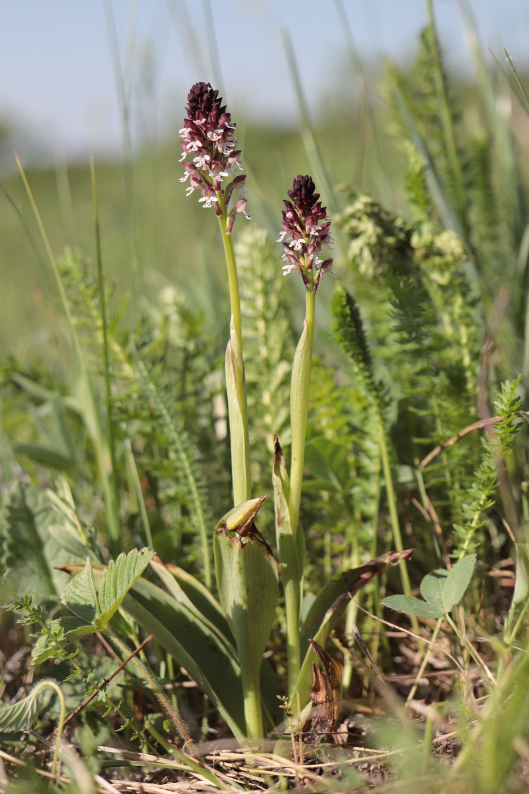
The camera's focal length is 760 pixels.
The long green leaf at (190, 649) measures 0.014 metres across.
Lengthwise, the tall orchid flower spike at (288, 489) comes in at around 0.141 metres.
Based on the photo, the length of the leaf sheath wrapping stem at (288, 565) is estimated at 0.075 metres.
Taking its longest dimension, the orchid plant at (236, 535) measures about 0.181 metres.
